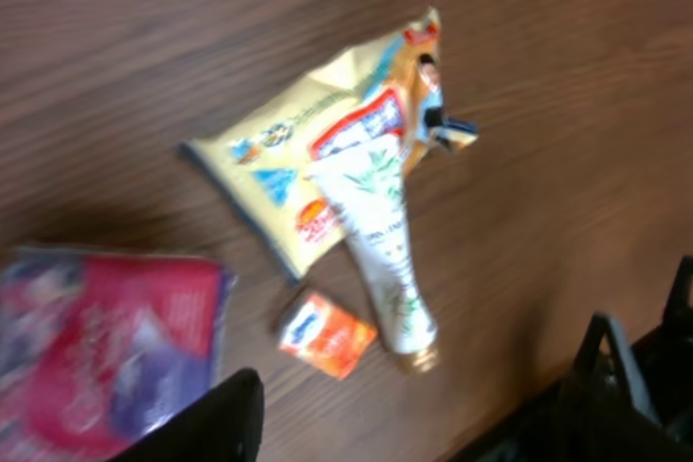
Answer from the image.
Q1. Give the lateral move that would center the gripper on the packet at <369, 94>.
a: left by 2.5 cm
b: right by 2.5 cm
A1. a

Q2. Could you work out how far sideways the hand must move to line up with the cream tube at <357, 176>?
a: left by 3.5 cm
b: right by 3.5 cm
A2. a

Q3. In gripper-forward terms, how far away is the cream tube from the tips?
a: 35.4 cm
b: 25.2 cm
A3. b

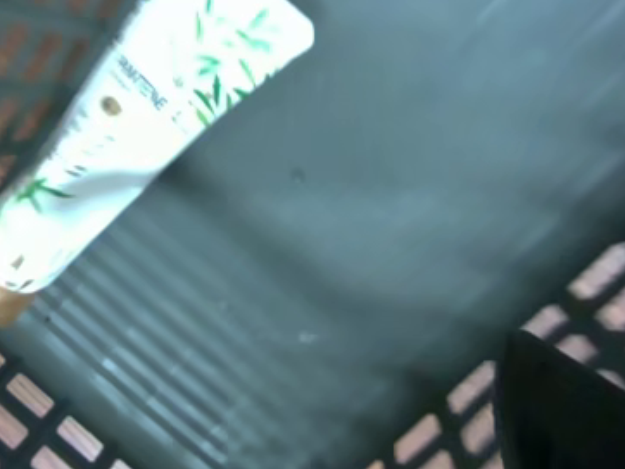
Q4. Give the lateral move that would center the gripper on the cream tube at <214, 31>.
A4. Left by 0.6 cm

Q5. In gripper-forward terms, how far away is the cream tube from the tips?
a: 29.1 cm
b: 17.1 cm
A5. b

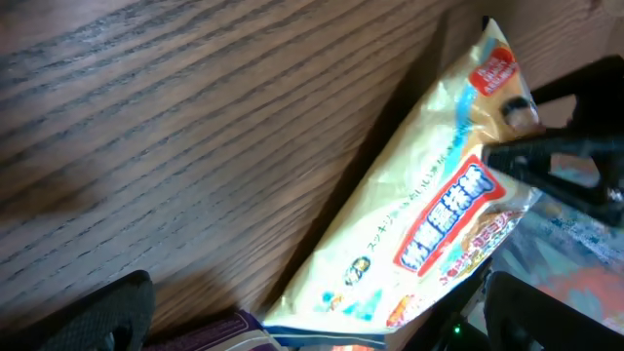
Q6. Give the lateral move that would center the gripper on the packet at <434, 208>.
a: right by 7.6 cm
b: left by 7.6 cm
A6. a

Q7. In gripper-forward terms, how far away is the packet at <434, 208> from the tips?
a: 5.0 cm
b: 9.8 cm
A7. b

